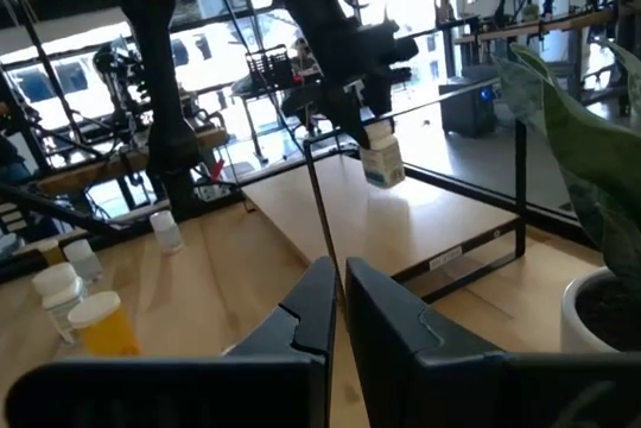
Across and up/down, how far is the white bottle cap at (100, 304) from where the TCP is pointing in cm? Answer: 21.0 to the left, 15.0 down
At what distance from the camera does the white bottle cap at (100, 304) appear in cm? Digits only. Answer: 36.1
